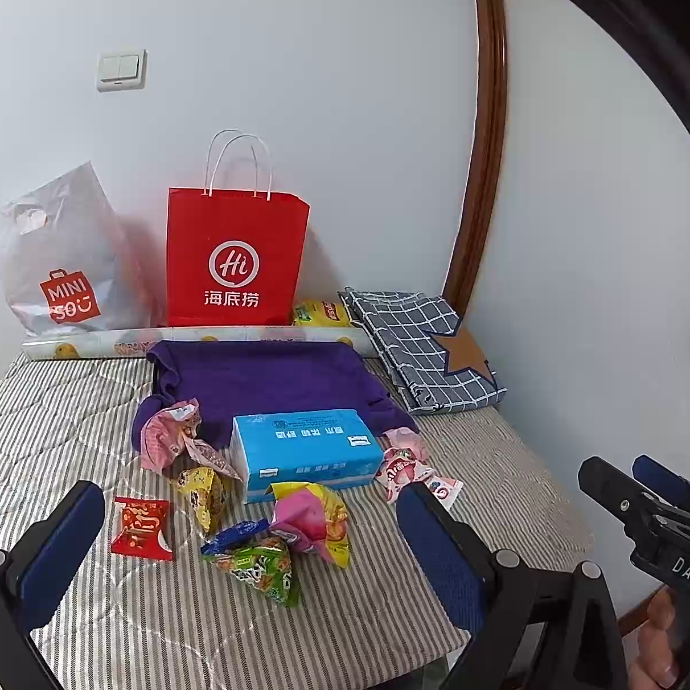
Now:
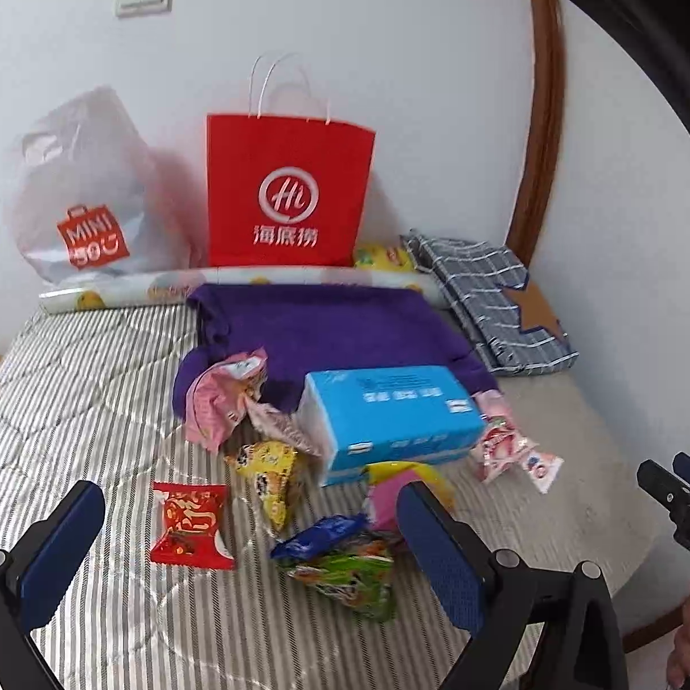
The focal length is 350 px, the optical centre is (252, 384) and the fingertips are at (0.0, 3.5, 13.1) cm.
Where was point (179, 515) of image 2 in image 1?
[132, 519]
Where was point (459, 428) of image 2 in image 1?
[358, 458]
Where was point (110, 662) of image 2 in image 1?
[78, 630]
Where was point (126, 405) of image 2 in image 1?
[95, 440]
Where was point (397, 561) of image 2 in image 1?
[299, 557]
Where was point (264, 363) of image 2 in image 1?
[197, 409]
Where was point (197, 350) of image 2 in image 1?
[152, 398]
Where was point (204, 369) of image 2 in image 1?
[155, 412]
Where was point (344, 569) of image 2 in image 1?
[248, 556]
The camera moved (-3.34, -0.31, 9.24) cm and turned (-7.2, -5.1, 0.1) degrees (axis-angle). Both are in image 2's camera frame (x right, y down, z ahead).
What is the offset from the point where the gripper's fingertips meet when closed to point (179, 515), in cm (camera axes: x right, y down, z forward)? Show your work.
Same point in image 1: (132, 519)
Lens distortion: too large to triangulate
Depth by eye ≈ 22.3 cm
Right of the camera ≈ -5.0 cm
Down from the camera ≈ 9.0 cm
Offset = (right, down, depth) − fingertips = (-5.0, 9.0, 22.3) − (0.0, 3.5, 13.1) = (-5.0, 5.5, 9.2) cm
If I closed now, would that point be between the fingertips? no
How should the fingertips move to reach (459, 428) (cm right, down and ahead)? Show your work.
Same point in image 1: (358, 458)
Lens distortion: too large to triangulate
Depth by eye ≈ 26.0 cm
Right of the camera ≈ 17.7 cm
Down from the camera ≈ 3.8 cm
Offset = (right, down, depth) − fingertips = (17.7, 3.8, 26.0) − (0.0, 3.5, 13.1) = (17.7, 0.3, 12.9) cm
If I closed now, would that point be between the fingertips? no
